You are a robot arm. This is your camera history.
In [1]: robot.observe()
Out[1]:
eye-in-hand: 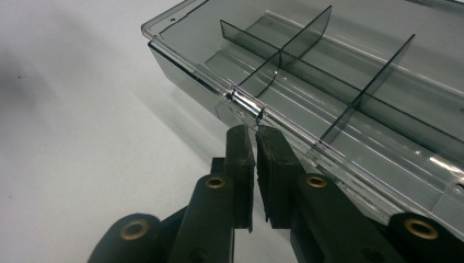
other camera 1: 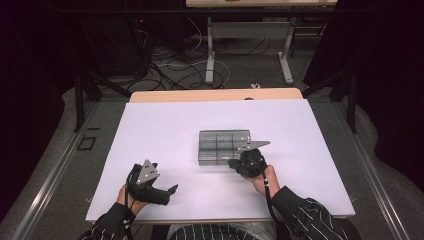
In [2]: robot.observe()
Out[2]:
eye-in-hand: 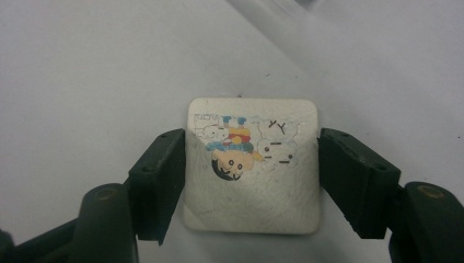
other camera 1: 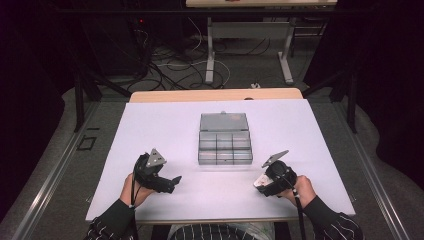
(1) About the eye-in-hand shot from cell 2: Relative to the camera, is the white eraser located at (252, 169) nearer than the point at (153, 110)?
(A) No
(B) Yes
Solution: B
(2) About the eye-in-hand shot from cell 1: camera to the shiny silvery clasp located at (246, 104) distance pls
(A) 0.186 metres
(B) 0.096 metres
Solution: B
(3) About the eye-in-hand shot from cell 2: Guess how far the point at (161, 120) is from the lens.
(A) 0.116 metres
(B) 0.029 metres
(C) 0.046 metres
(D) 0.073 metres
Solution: A
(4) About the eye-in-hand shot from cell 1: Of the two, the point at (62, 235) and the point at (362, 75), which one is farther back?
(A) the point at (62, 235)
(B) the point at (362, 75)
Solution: B
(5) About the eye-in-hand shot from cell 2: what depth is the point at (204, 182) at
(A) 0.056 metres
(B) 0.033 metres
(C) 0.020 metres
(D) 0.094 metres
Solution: D
